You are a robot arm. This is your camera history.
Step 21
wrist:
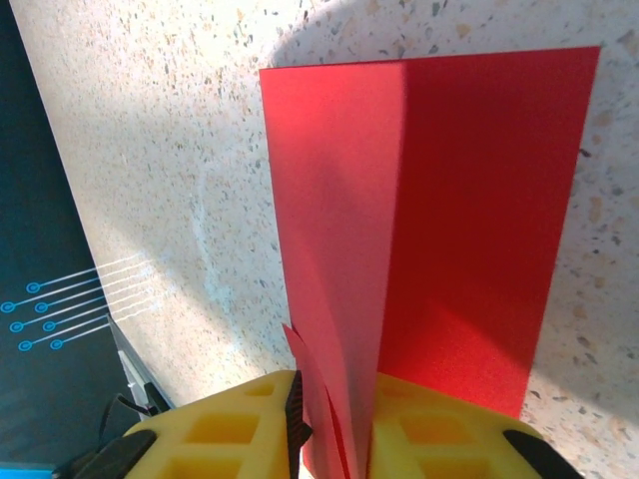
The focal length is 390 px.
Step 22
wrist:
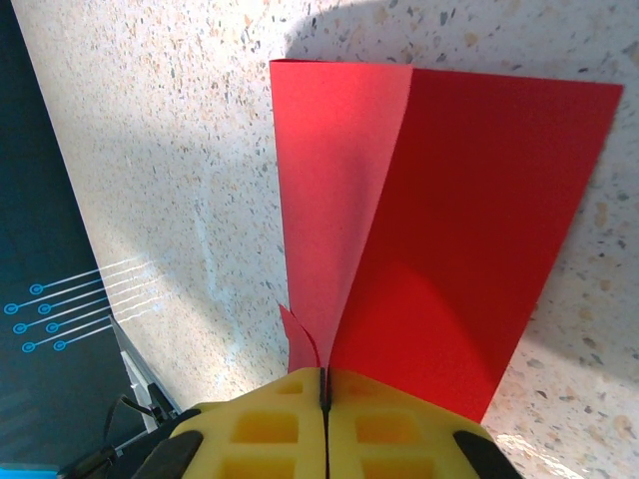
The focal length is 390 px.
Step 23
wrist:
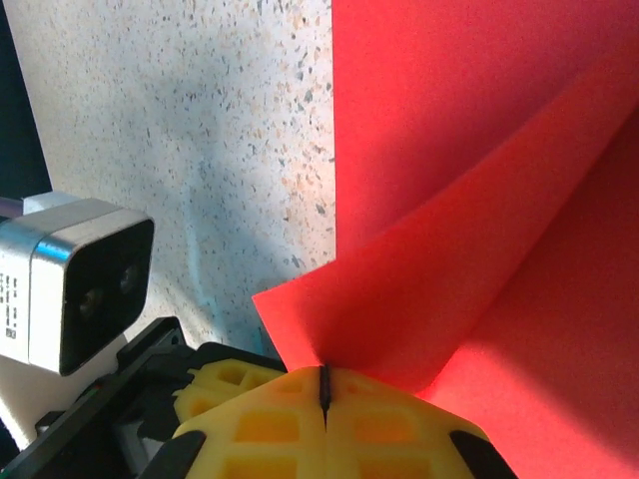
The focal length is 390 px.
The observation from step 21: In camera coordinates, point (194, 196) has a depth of 21.8 cm.
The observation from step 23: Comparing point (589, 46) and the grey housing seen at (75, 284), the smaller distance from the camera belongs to point (589, 46).
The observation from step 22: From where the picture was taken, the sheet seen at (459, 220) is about 8.7 cm away.
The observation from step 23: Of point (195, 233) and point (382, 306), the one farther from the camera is point (195, 233).
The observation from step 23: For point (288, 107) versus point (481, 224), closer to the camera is point (481, 224).
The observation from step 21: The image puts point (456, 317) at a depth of 8.5 cm.
